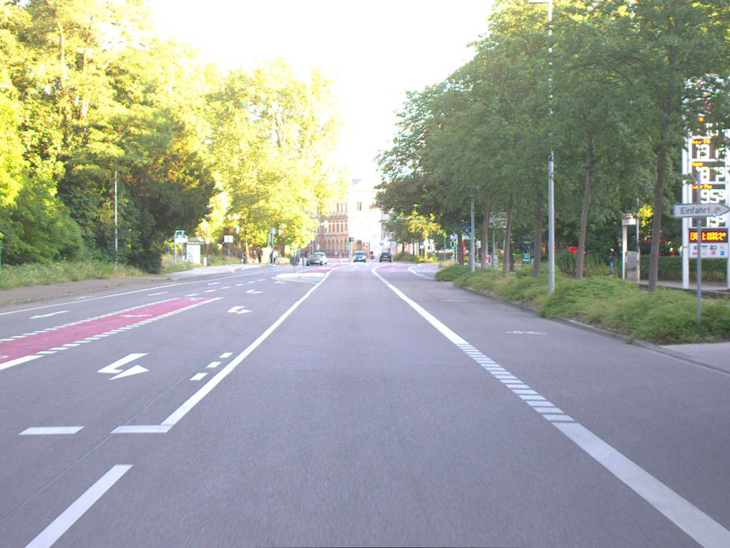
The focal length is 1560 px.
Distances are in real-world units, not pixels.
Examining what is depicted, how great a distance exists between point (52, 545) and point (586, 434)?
20.5 ft

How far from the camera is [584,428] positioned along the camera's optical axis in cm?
1368

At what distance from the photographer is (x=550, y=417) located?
47.7ft

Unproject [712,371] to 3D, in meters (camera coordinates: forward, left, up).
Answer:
(20.75, -4.63, -1.29)

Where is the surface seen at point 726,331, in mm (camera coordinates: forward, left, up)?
(26772, -6196, -975)

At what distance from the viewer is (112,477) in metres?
10.4

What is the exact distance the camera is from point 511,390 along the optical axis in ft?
57.0

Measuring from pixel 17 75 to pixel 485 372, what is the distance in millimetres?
60686

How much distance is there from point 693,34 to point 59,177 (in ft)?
170

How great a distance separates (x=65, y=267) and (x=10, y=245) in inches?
418

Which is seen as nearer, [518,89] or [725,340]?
[725,340]

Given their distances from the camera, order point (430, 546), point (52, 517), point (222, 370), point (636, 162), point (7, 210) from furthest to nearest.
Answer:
1. point (7, 210)
2. point (636, 162)
3. point (222, 370)
4. point (52, 517)
5. point (430, 546)

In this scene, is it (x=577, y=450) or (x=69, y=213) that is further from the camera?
(x=69, y=213)

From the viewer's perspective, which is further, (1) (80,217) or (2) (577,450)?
(1) (80,217)

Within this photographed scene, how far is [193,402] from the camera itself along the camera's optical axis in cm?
1555

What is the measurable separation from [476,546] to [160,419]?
20.8ft

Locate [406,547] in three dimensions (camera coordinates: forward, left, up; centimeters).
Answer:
(813, -22, -141)

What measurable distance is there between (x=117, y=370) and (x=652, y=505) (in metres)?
11.6

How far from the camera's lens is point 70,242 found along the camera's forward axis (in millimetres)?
77921

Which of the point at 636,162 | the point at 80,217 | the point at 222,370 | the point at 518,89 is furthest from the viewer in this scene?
the point at 80,217

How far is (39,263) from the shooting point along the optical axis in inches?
3025

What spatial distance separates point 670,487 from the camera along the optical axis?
33.7 ft

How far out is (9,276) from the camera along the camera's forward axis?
6479cm
